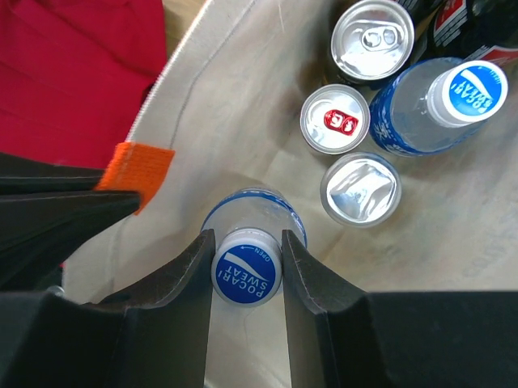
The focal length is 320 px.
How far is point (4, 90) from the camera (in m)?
0.377
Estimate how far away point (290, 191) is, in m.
0.380
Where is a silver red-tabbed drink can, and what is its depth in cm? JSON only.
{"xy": [335, 115], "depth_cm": 23.8}
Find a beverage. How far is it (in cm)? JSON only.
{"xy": [360, 187], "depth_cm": 22.6}
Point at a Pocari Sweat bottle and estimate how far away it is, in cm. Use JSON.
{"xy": [245, 283], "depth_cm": 12.9}
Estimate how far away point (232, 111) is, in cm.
18.4
